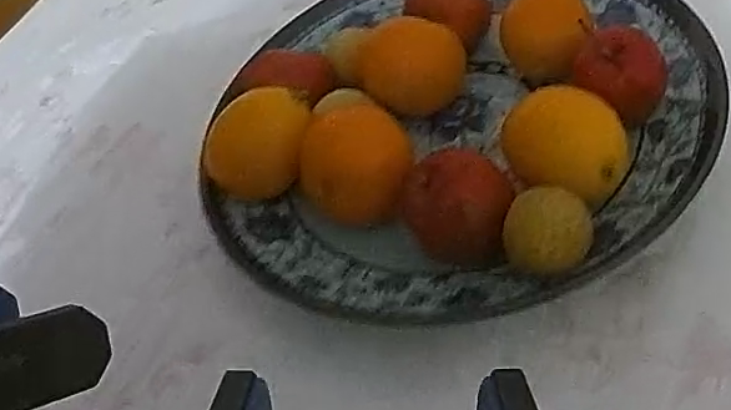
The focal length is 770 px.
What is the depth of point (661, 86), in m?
0.218
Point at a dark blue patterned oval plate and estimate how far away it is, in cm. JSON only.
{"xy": [346, 272], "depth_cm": 22.5}
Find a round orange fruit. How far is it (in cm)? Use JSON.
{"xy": [255, 137], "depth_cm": 23.4}
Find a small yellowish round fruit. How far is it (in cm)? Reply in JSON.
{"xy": [547, 232], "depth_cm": 19.1}
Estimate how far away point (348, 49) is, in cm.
26.5
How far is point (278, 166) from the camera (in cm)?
23.6
